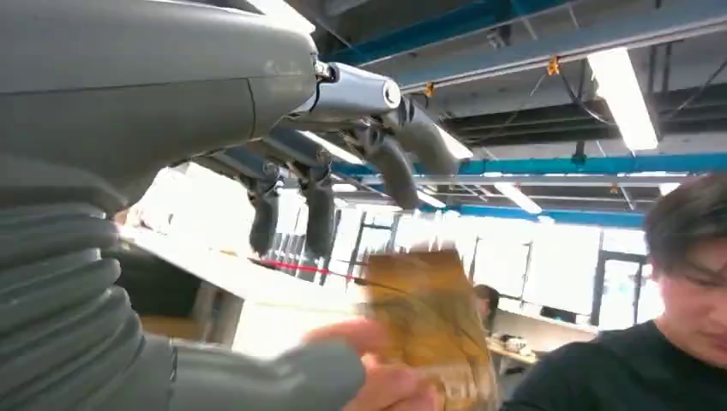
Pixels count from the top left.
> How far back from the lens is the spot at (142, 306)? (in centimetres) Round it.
75 centimetres.
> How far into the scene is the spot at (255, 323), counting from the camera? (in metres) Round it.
0.40 metres.
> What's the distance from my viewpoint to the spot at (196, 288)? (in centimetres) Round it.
81 centimetres.
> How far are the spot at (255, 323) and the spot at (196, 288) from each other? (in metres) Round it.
0.48 metres.
